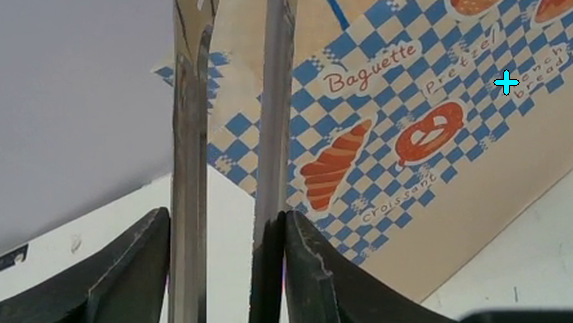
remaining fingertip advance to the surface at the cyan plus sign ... 16.7cm.
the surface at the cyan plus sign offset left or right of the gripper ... Right by 17.2cm.
